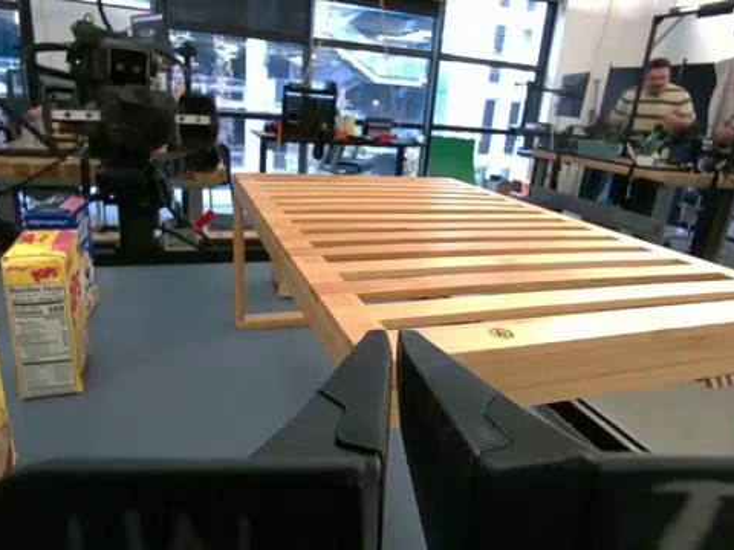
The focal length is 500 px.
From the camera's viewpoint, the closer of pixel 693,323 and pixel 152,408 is pixel 693,323.
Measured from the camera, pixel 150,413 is 36.3 cm away.
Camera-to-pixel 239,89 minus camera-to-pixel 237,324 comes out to 229.9 cm.
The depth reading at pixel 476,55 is 347.0 cm.
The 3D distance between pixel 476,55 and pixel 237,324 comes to 348.5 cm.
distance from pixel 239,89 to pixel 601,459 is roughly 305.4 cm
